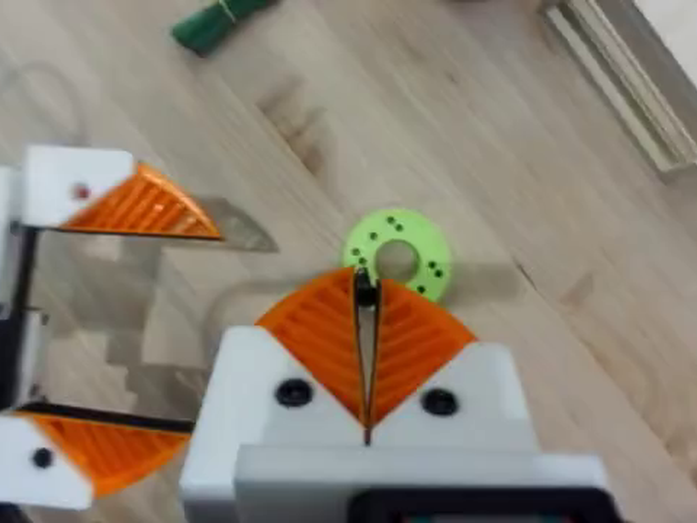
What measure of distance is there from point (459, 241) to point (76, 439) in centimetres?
31.1

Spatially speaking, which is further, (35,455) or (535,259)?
(535,259)

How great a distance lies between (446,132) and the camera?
449 millimetres

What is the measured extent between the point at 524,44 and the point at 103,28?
0.36 metres

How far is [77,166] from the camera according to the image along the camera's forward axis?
26.4 cm

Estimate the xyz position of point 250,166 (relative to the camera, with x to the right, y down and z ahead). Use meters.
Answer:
(-0.082, -0.080, 0.445)

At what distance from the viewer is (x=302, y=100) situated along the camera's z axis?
0.45 meters

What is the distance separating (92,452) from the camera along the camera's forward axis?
26.5 cm

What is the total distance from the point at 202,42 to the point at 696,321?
47.4 cm

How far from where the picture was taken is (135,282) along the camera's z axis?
0.44 m

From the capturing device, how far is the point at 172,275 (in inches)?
17.46

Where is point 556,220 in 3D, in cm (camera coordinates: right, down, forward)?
(17.7, -3.5, 45.0)

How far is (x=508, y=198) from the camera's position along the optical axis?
1.474 ft

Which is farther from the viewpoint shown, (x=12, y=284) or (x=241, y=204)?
(x=241, y=204)

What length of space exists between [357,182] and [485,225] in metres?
0.11

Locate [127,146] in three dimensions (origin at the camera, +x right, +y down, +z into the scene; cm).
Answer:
(-18.5, -9.7, 44.4)

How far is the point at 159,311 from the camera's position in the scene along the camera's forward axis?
44.3cm

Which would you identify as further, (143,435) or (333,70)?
(333,70)

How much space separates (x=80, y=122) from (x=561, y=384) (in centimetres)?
45.8

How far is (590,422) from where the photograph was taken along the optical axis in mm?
446

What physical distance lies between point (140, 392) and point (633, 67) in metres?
0.49
